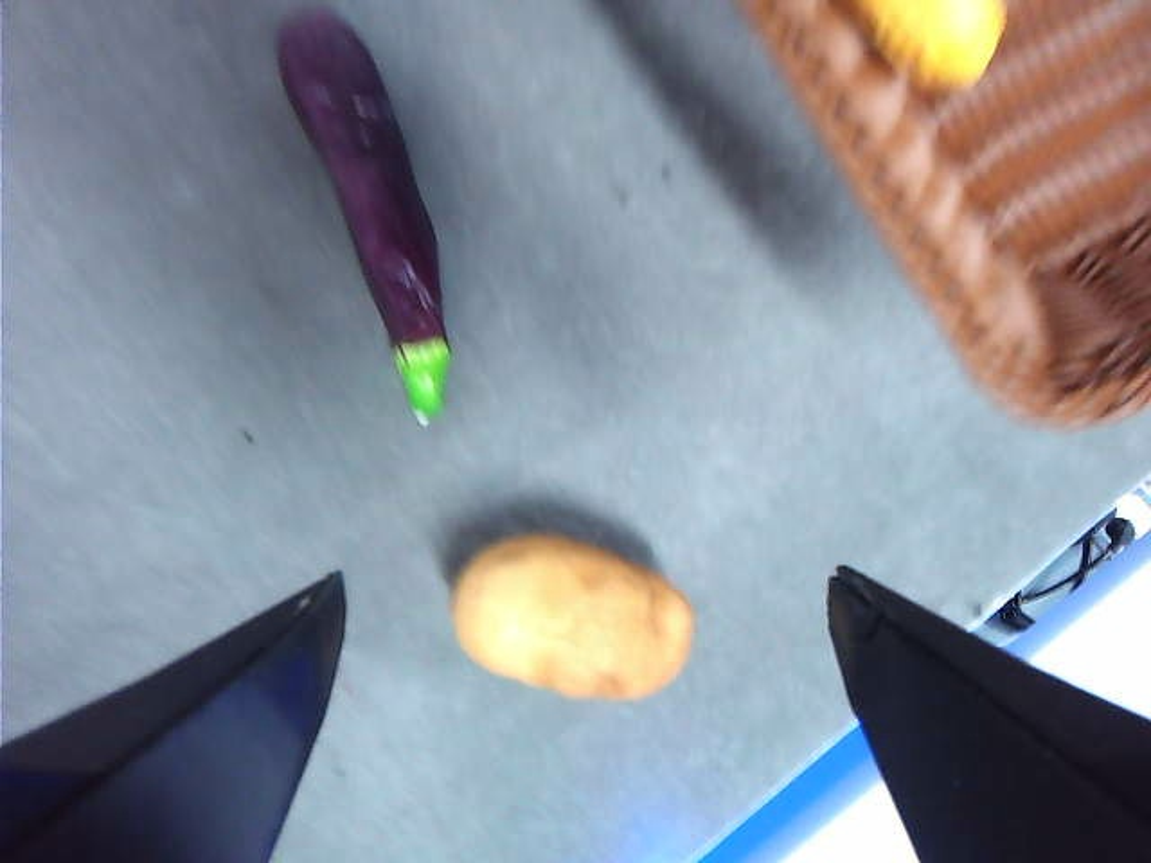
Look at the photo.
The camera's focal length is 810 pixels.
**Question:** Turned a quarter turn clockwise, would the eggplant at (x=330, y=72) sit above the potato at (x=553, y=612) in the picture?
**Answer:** Yes.

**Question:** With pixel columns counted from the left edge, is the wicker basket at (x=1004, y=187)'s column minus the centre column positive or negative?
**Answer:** Positive.

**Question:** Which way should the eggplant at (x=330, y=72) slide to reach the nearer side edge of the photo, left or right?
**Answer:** Left.

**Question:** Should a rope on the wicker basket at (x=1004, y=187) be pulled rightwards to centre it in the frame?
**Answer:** No.

